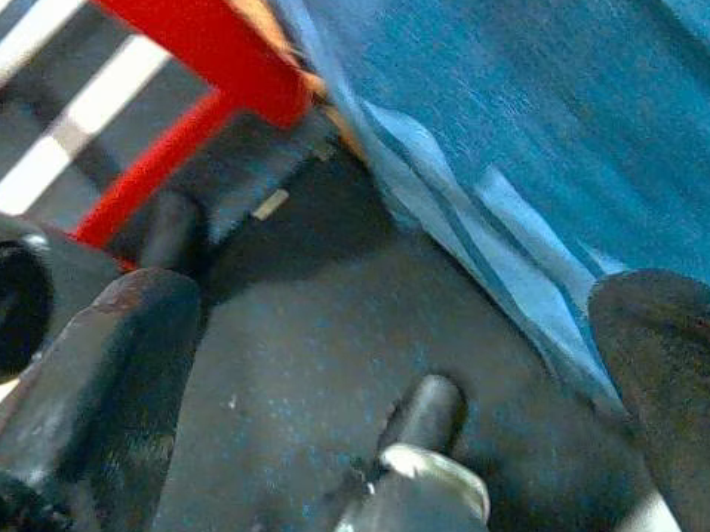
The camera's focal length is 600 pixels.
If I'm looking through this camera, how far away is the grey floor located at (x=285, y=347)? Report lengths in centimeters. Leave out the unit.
65.7
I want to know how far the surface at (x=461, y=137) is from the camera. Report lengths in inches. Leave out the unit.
9.9
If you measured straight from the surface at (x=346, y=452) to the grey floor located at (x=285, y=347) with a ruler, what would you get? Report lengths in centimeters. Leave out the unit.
12.9
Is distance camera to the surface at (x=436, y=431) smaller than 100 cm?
Yes
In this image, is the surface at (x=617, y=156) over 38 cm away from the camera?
No
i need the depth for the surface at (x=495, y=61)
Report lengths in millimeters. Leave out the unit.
199
